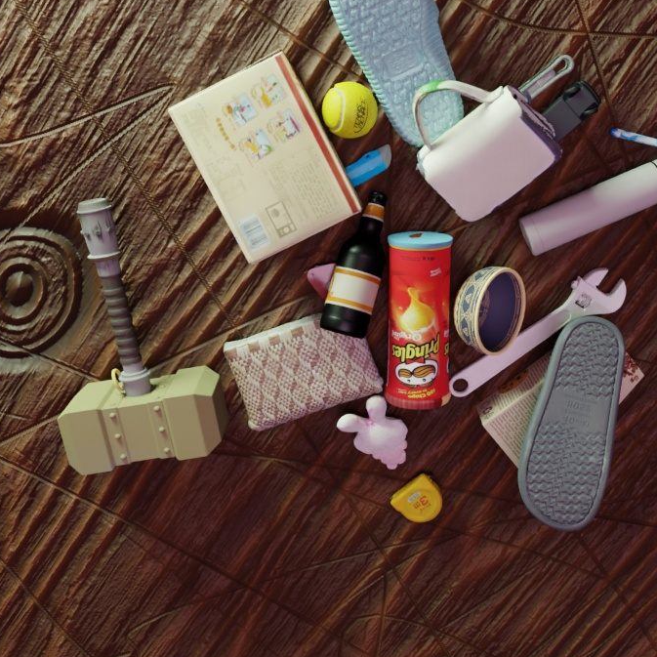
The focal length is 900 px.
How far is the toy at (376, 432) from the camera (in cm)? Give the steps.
Edges: (347, 413), (392, 469)
Real span ≈ 9.7 cm
Span in the image = √((392 - 347)² + (469 - 413)²) = 72 px
Depth = focal length × real span / span in the image = 900 × 9.7 / 72 = 121.2 cm
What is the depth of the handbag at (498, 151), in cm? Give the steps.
Edges: (438, 83), (529, 184)
Real span ≈ 16.0 cm
Span in the image = √((529 - 438)² + (184 - 83)²) = 136 px
Depth = focal length × real span / span in the image = 900 × 16.0 / 136 = 105.9 cm
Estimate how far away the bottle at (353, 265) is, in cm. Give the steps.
Edges: (379, 192), (339, 333)
Real span ≈ 18.3 cm
Span in the image = √((379 - 339)² + (333 - 192)²) = 147 px
Depth = focal length × real span / span in the image = 900 × 18.3 / 147 = 112.0 cm
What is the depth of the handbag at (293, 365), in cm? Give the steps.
Edges: (237, 387), (368, 344)
Real span ≈ 18.0 cm
Span in the image = √((368 - 237)² + (387 - 344)²) = 138 px
Depth = focal length × real span / span in the image = 900 × 18.0 / 138 = 117.4 cm
